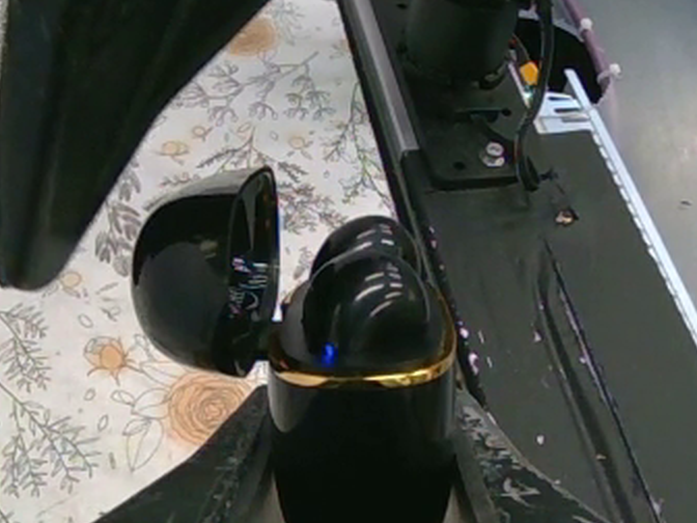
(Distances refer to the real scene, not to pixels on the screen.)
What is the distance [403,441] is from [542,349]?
34.8cm

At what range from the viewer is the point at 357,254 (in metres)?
0.106

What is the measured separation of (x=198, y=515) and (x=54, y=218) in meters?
0.043

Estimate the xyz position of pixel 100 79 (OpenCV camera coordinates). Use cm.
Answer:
(-2.8, -2.1, 10.4)

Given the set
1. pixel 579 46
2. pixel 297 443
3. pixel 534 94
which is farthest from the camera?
pixel 579 46

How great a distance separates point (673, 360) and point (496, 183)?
5.33 inches

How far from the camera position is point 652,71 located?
0.581 m

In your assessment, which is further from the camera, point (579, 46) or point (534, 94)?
point (579, 46)

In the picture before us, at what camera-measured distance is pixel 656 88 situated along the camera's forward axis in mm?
569

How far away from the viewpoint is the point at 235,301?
0.102 meters

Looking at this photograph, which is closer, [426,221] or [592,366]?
[592,366]

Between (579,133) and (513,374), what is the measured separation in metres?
0.179

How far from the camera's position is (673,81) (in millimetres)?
575

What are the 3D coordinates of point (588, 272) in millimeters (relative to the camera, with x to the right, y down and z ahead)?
(126, 6, 465)

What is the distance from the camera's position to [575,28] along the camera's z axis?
1.954ft

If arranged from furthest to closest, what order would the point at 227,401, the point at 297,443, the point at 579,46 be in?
the point at 579,46
the point at 227,401
the point at 297,443

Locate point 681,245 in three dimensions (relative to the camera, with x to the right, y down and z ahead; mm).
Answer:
(184, -8, 488)

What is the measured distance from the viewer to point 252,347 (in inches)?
4.10

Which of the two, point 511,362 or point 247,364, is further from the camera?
point 511,362

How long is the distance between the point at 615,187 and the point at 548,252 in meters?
0.067

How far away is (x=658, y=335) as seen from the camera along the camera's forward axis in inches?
17.55

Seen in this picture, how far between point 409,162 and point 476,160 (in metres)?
0.037

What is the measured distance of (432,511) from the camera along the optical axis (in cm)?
10.4
